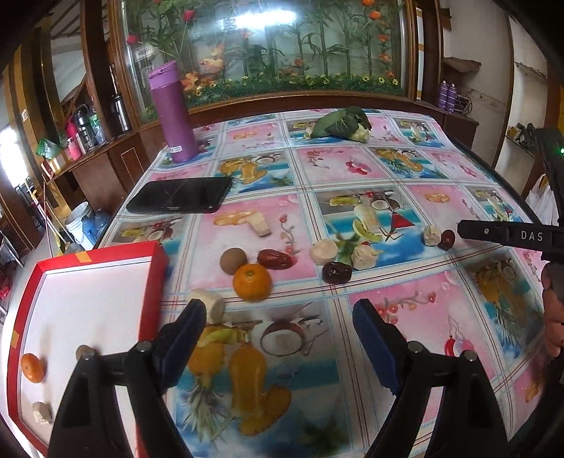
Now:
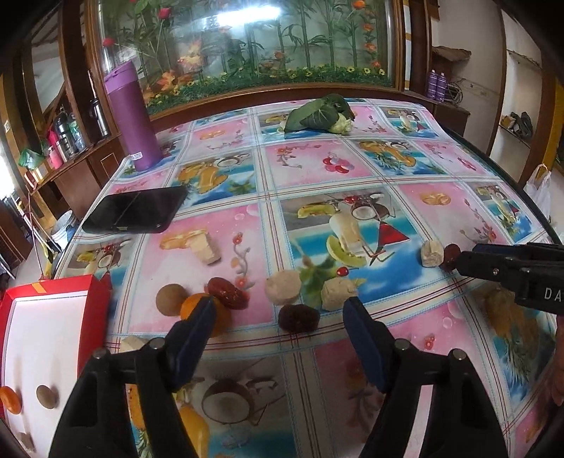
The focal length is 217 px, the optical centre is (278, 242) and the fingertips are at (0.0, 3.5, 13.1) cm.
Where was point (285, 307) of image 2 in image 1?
[326, 265]
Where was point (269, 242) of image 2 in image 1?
[308, 222]
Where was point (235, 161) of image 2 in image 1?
[271, 159]
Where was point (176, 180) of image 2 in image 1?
[218, 172]
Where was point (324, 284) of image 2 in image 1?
[354, 249]
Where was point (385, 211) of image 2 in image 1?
[396, 205]
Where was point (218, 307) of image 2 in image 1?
[271, 267]
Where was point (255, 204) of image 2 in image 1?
[294, 194]
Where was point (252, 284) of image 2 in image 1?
[298, 251]
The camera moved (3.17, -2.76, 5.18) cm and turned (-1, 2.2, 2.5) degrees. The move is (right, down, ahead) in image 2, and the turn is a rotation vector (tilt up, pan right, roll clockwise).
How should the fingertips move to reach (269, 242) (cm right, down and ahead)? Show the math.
In image 1: (308, 222)
Lens distortion: small
Without the rotation = (308, 222) rotated by (1, -2.2, -2.5) degrees = (299, 217)
Shift in x = 299 - 269 = 30 px
Pixels from centre = 299 - 278 = 21 px
Depth = (focal length × move right - pixels from centre × move ahead) / shift = (217 × 3.17 - 21 × 5.18) / 30 = (687.89 - 108.78) / 30 = 579.11 / 30 = 19.3 cm
Right of the camera = (x - centre x) × depth / focal length = (269 - 278) × 19.3 / 217 = -0.8 cm
Down from the camera = (y - centre y) × depth / focal length = (242 - 242) × 19.3 / 217 = 0.0 cm
Offset = (right, down, depth) - fingertips = (-0.8, 0.0, 19.3) - (0.0, 3.5, 13.1) = (-0.8, -3.5, 6.2) cm
Is that point where the fingertips would close? no
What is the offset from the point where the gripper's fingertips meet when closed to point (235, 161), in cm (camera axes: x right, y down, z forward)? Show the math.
In image 1: (271, 159)
Lens distortion: too large to triangulate
Estimated depth ≈ 30.1 cm
Right of the camera ≈ -6.3 cm
Down from the camera ≈ -12.1 cm
Offset = (right, down, depth) - fingertips = (-6.3, -12.1, 30.1) - (0.0, 3.5, 13.1) = (-6.3, -15.6, 17.0) cm
Is that point where the fingertips would close? no
